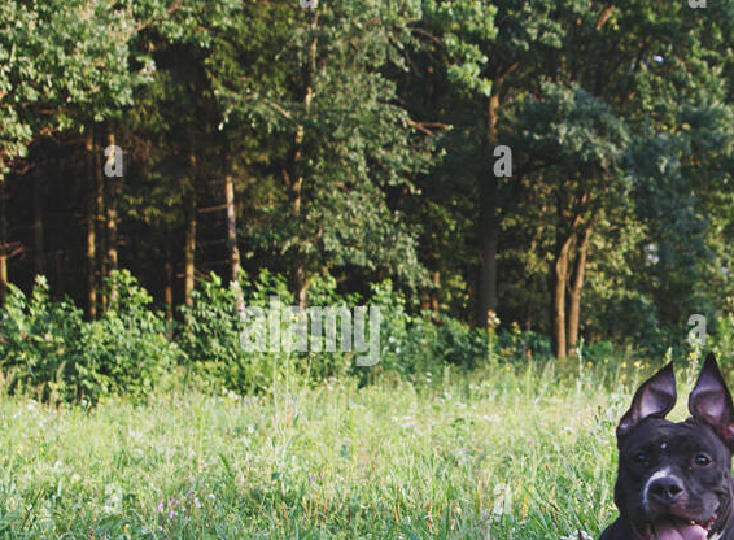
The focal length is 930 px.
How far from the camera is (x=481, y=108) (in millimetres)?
24635

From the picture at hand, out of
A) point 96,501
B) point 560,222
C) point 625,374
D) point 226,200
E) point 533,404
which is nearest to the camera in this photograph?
point 96,501

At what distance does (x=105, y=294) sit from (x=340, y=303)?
6809 mm

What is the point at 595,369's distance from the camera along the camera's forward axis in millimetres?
13497

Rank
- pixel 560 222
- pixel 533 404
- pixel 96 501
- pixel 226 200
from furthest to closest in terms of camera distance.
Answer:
pixel 560 222
pixel 226 200
pixel 533 404
pixel 96 501

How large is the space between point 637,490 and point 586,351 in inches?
679

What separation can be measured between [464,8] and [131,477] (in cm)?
1673

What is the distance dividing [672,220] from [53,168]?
18105mm

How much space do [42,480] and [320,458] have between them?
5.51ft

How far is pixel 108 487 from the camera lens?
15.7 feet

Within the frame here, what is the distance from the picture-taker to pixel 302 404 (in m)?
8.61

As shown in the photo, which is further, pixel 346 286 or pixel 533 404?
pixel 346 286

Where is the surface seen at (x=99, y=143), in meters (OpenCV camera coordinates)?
(-6.80, -3.14, 23.84)

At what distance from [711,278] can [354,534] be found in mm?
26686

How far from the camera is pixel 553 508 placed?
13.6 feet

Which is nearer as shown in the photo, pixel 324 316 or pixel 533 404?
pixel 533 404

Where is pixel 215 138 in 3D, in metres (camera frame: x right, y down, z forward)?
(-3.51, -2.97, 21.92)

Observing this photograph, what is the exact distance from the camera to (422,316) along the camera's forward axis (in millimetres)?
18466

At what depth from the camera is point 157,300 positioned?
29.7 m

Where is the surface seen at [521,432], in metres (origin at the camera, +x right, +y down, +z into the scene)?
(1.13, 1.21, 6.84)

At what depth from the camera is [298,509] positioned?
4.44m

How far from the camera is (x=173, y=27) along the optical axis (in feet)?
53.8

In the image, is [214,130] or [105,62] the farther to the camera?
[214,130]
